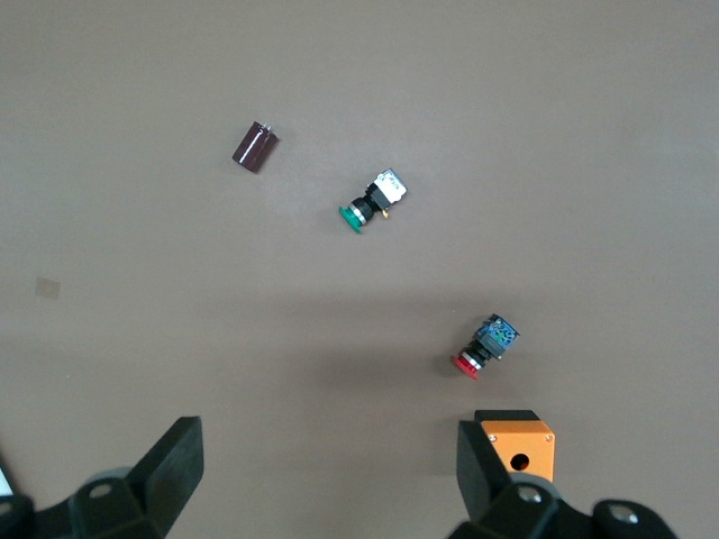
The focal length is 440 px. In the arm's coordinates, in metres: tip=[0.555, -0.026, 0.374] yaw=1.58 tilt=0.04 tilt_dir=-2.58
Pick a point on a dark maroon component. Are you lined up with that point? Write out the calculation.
Dark maroon component: pixel (258, 143)
Going straight down, the gripper lands at: (357, 294)
Error right in the picture ≈ -0.110 m
Error up in the picture ≈ 0.179 m
Picture right, in the arm's axes = (cos(yaw), sin(yaw)) = (cos(1.58), sin(1.58)) = (-0.009, 1.000)
Picture up, in the arm's axes = (-sin(yaw), cos(yaw)) = (-1.000, -0.009)
Move = error right · picture right + error up · picture up = -0.110 · (-0.009, 1.000) + 0.179 · (-1.000, -0.009) = (-0.178, -0.112) m
New position = tip + move = (0.555, -0.026) + (-0.178, -0.112) = (0.377, -0.138) m
Length of the move = √((-0.178)² + (-0.112)²) = 0.210 m
Lined up (within 0.02 m)? 0.210 ≥ 0.02, so no
